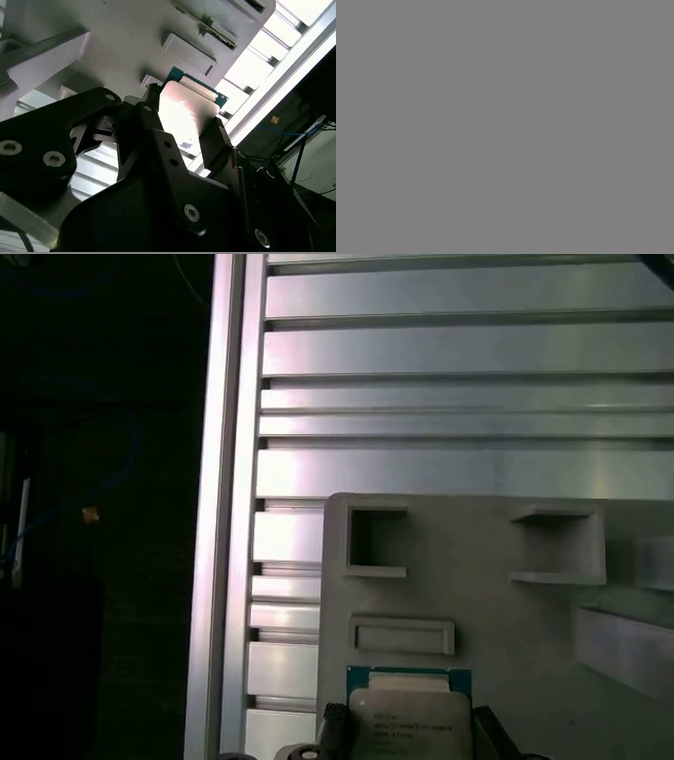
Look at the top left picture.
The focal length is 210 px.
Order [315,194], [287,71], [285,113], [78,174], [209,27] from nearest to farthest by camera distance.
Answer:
[209,27]
[287,71]
[78,174]
[285,113]
[315,194]

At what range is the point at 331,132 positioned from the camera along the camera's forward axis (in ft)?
3.581

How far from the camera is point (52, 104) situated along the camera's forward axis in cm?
8.6

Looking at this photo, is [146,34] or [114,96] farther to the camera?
[146,34]

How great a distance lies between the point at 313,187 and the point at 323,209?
29.8 centimetres

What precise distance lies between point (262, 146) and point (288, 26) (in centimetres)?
120.2

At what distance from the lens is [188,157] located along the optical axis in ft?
0.992

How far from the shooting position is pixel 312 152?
46.05 inches

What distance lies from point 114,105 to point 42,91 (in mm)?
180

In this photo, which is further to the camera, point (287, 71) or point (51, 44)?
point (287, 71)

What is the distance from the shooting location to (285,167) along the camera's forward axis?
1.228 m

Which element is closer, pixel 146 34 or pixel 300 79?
pixel 146 34

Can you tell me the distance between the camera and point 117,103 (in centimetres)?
10.9

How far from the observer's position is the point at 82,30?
20.0 centimetres

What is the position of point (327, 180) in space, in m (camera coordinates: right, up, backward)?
(1.015, -0.354, -1.303)

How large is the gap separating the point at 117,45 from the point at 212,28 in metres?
0.095

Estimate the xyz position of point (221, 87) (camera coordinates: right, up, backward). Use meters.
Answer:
(0.063, 0.043, -0.242)

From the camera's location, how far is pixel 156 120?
0.107 m

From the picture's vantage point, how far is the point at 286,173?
124.9cm

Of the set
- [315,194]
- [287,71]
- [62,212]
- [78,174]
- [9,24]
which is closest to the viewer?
[62,212]

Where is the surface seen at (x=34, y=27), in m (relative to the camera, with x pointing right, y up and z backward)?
(-0.130, 0.096, -0.202)

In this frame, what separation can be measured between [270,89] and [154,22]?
0.153 metres
